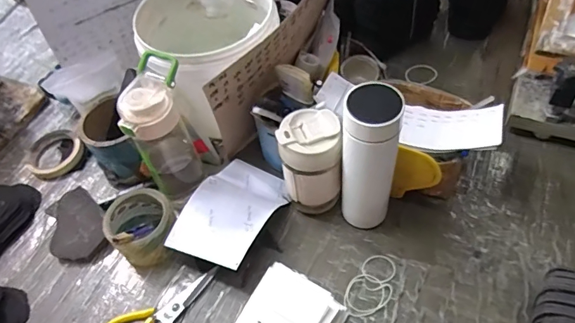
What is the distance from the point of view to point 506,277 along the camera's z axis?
56.0cm

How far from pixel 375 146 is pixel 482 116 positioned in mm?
194

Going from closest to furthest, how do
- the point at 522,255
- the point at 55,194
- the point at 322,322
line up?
the point at 322,322 < the point at 522,255 < the point at 55,194

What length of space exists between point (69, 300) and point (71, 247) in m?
0.073

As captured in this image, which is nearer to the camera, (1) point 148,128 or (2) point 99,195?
(1) point 148,128

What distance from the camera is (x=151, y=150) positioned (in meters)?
0.610

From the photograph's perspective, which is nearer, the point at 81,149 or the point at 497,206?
the point at 497,206

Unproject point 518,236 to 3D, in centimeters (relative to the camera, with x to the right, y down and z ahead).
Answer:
(31.6, 10.2, 59.1)

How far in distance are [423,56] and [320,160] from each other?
39.6 cm

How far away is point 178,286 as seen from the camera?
1.924 feet

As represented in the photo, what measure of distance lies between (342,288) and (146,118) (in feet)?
1.084

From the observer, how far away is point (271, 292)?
0.530m

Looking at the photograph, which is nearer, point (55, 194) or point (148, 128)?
point (148, 128)

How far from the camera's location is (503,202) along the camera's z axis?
62.0 centimetres

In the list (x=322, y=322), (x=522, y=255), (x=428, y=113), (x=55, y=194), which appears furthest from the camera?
(x=55, y=194)

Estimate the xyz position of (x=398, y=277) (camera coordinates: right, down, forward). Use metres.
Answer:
(0.146, 0.153, 0.571)

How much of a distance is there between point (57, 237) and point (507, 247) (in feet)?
2.090

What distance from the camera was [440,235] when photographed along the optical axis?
0.602 m

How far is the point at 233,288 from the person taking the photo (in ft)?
1.922

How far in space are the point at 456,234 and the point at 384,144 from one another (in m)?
0.209

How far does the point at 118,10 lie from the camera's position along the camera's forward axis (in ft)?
2.247

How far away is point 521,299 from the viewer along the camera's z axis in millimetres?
542

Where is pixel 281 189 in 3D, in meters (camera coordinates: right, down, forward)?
(-0.009, 0.044, 0.673)
